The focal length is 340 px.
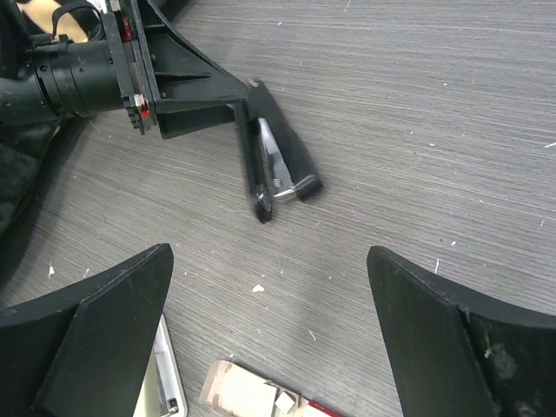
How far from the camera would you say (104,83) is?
26.8 cm

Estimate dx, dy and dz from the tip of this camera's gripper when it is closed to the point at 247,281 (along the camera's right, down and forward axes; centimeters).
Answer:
(-2.3, 4.7, 17.4)

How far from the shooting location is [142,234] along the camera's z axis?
1.268 ft

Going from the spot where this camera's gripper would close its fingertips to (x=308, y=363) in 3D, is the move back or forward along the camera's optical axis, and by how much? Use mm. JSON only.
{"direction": "forward", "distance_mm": 131}

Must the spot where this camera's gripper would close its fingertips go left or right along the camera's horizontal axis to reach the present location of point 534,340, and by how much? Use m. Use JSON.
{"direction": "right", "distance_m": 0.045}

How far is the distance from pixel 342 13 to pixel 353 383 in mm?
384

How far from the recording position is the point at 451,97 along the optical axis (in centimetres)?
31.1

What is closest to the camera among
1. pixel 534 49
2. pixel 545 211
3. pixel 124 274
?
pixel 124 274

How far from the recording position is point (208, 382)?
0.293 m

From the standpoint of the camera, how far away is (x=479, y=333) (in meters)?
0.070

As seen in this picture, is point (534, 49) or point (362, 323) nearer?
point (362, 323)

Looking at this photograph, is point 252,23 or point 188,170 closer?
point 188,170

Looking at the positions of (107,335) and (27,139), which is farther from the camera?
(27,139)

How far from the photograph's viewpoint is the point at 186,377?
31.3cm

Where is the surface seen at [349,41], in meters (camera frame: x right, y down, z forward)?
(0.084, -0.188, 0.373)

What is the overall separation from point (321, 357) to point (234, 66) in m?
0.343

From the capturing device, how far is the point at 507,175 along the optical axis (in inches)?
10.77

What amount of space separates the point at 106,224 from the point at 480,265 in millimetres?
393

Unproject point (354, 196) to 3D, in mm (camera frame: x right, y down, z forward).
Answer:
(75, -14, 313)

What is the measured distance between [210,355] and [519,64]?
0.381m

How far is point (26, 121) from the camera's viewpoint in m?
0.274

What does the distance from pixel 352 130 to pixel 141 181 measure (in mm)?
254

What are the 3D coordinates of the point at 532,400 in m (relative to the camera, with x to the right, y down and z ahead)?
(0.046, 0.034, 0.060)

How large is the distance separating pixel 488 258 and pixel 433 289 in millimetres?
206

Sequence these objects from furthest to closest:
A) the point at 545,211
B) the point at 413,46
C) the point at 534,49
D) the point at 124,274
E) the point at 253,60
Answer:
the point at 253,60
the point at 413,46
the point at 534,49
the point at 545,211
the point at 124,274

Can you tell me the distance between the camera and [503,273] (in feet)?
0.830

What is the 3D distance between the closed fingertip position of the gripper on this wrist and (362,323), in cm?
16.4
